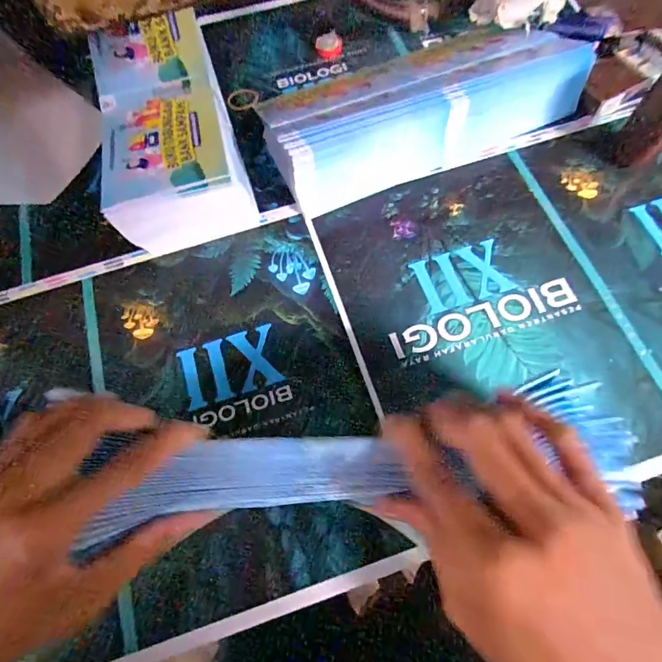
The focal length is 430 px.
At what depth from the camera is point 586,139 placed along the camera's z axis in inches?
17.58

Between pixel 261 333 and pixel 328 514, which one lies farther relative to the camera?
pixel 261 333

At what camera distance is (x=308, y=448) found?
0.747ft

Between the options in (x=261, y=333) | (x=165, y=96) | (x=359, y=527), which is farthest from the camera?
(x=165, y=96)

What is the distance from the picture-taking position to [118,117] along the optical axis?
1.310ft

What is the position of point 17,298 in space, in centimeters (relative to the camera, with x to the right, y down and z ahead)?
(-29.0, -3.0, 39.4)

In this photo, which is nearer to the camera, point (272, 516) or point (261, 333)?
point (272, 516)

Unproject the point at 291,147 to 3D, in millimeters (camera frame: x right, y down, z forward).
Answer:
(-34, -158, 366)

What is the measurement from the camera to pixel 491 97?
393mm

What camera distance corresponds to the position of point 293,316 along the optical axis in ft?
1.240

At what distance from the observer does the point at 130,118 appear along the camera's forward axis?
39.9cm

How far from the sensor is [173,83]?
0.415 metres

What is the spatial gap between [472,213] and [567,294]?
11.4cm

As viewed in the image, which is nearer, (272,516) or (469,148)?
(272,516)

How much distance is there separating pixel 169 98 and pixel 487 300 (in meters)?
0.353

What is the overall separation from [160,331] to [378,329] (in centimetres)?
19.3

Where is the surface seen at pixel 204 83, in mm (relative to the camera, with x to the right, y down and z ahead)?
(-122, -239, 412)

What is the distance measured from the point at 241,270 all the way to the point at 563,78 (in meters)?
0.361

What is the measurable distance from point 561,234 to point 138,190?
1.230 feet

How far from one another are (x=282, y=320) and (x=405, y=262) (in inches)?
4.91

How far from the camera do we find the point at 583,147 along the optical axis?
44.2 cm

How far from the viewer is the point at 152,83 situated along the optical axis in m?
0.417

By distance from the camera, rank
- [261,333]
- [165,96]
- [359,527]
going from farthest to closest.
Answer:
[165,96]
[261,333]
[359,527]
